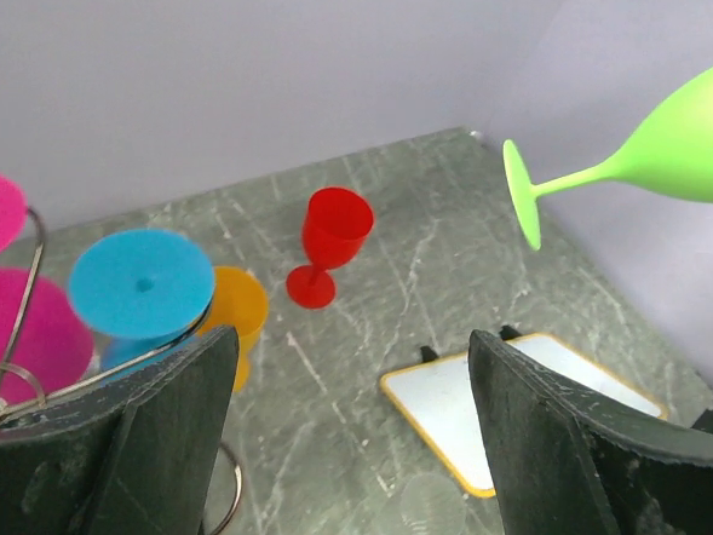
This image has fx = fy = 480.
Q: In terms of distance from the camera, does the point at [631, 339] exceed the point at [22, 168]?
1: No 2: Yes
A: 2: Yes
Q: How do the point at [561, 26] and the point at [408, 317] compare, which is closer to the camera?
1: the point at [561, 26] 2: the point at [408, 317]
A: 2: the point at [408, 317]
Q: Checking: how far is the point at [93, 24] from my camera right now?
1: 99.5 cm 2: 46.7 cm 3: 212.0 cm 4: 451.8 cm
A: 2: 46.7 cm
Q: The point at [481, 262] vs the point at [199, 133]: is the first one farther from the camera?
1: Yes 2: No
A: 1: Yes
Q: How far apart are the point at [408, 317] and the point at [22, 168] in real space, point to point?
1: 107.6 cm 2: 53.0 cm
A: 2: 53.0 cm
